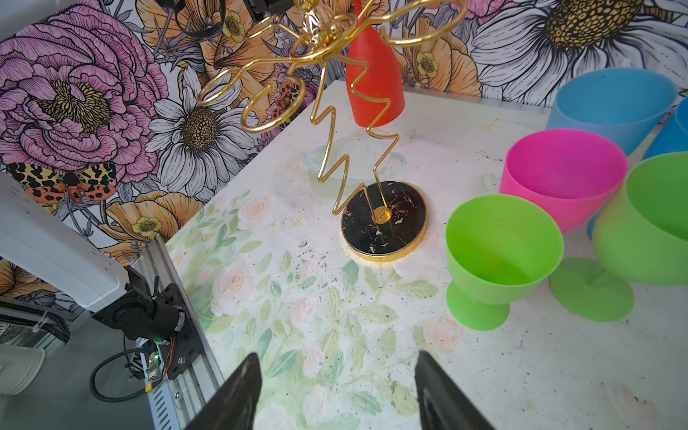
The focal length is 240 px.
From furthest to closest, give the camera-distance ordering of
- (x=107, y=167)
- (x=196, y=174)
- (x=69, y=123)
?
(x=196, y=174), (x=107, y=167), (x=69, y=123)

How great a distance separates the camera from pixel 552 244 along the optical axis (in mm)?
195

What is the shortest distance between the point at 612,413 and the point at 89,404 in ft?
2.674

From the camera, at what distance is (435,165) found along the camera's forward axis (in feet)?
1.549

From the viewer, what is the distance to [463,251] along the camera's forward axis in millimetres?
262

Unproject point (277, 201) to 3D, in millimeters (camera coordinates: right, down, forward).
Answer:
(-145, -58, 583)

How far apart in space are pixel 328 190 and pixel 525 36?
43.9 centimetres

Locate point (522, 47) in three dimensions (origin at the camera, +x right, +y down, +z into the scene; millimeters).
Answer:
(336, -304, 435)

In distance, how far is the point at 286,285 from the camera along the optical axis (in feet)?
1.483

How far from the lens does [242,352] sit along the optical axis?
0.414m

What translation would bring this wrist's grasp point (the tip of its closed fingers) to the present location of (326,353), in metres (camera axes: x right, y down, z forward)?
(-0.015, 0.127, 0.270)

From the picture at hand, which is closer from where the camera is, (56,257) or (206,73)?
(56,257)

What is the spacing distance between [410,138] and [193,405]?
0.624 metres

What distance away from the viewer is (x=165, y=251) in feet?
2.098

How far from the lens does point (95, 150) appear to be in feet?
1.748

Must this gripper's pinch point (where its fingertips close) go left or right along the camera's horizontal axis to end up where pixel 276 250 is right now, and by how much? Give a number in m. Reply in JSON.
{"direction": "left", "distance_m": 0.125}

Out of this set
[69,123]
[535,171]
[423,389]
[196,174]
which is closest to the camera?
[423,389]

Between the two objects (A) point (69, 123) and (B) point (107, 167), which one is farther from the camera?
(B) point (107, 167)

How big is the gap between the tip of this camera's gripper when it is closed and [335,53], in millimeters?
226

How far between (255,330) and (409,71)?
683 millimetres

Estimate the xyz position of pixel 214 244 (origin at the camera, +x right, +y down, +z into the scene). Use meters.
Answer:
(-0.297, 0.038, 0.583)

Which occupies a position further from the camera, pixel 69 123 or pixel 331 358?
pixel 69 123

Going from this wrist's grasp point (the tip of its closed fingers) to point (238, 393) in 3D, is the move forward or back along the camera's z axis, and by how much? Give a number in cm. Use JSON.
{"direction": "back", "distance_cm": 2.1}

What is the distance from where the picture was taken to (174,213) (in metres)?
0.696

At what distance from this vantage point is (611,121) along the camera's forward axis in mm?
268

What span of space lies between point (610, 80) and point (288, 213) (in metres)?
0.507

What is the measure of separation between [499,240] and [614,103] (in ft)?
0.616
